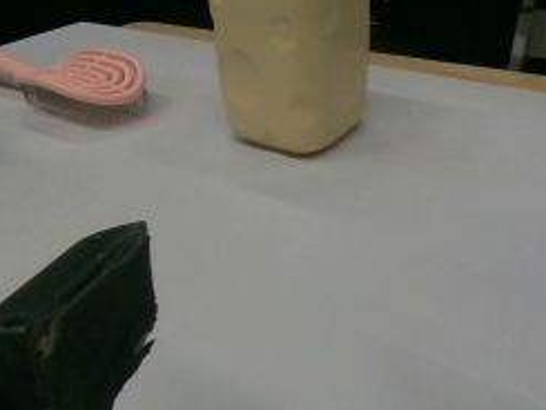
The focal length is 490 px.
Tell me the distance between the camera and point (322,203). (Unit: metres) Tell me briefly.
0.280 metres.
Let me know the depth of point (12,333). (Unit: metres) Tell me briefly.
Roughly 0.061 metres.
What's the camera depth reading for point (382,344)? (Unit: metres) Tell me briefly.
It's roughly 0.193 metres from the lens.
Order point (90,250) and point (259,103) by distance to the camera: which is closest? Tell me briefly.
Point (90,250).
Need to know the nearer one: point (308,284) or point (201,208). Tell me briefly.
Point (308,284) is closer to the camera.
